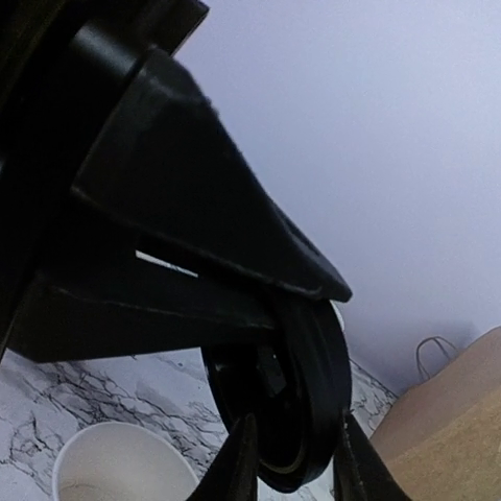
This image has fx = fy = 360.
1. The white cup near x=114, y=461 — how far ahead of the fingertips along the approach axis (metres)?
0.045 m
2. Can you tell me how I should move the hand, sideways, vertically and forward or back, to get to the paper bag near x=478, y=430 (metres)?
0.184 m right, then 0.202 m down, then 0.121 m forward
3. lateral/vertical alignment correction for the white cup near x=114, y=461
Measure in metres.
0.116 m left, then 0.118 m down
